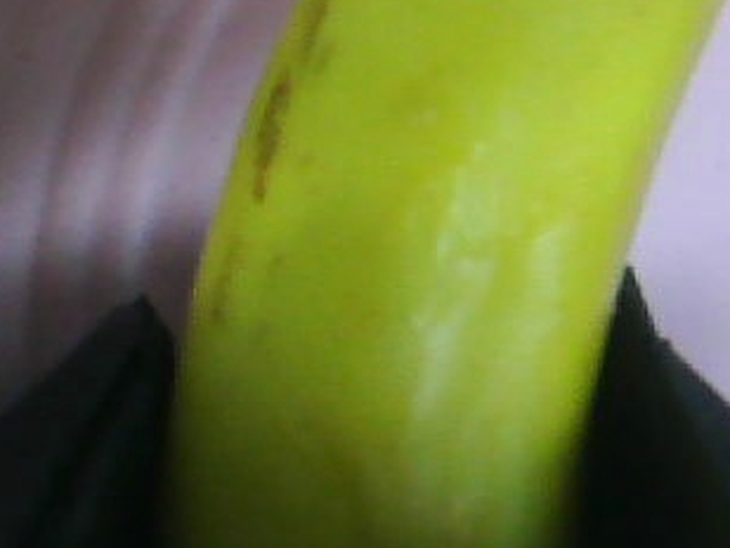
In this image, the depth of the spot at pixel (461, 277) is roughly 97mm.
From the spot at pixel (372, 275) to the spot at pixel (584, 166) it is 22mm.
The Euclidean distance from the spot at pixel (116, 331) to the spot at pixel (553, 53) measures 49mm.
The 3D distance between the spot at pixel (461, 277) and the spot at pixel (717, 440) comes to 24mm.
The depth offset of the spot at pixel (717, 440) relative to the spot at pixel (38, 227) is -32mm.
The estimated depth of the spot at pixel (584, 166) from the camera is 102mm.
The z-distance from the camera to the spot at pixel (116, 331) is 113mm.
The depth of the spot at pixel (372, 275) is 97mm.
